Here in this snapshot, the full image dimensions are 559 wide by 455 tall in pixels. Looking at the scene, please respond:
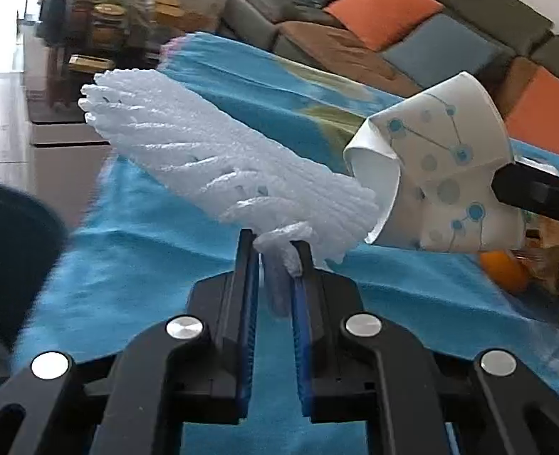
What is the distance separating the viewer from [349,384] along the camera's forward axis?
81mm

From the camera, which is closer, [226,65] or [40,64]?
[226,65]

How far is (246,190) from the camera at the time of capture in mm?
126

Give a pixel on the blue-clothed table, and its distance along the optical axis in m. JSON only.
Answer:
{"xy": [150, 263], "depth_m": 0.211}

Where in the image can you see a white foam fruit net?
(221, 163)

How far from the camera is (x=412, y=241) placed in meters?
0.23

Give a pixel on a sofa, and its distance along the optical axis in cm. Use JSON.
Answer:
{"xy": [443, 13], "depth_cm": 155.9}

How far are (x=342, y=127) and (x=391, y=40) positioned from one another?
60.28 inches

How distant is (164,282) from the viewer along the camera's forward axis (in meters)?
0.20

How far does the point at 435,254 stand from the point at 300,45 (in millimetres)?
1449

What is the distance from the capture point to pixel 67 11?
2.902 feet

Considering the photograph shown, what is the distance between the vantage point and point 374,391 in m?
0.08

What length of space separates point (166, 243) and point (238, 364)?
148 mm

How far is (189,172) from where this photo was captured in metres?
0.13

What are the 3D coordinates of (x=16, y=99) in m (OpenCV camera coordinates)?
(-0.887, -0.386, 1.235)

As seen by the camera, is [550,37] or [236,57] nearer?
[236,57]

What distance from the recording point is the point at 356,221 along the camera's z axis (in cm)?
14.8

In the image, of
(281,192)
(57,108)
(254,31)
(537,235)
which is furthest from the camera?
(254,31)

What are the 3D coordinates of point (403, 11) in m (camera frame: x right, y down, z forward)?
(0.534, -0.884, 1.627)

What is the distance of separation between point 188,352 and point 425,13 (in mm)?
1851

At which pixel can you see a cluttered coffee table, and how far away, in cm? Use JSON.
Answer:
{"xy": [115, 13], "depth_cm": 85.1}

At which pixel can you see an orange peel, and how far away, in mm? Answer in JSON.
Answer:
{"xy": [503, 270], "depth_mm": 296}
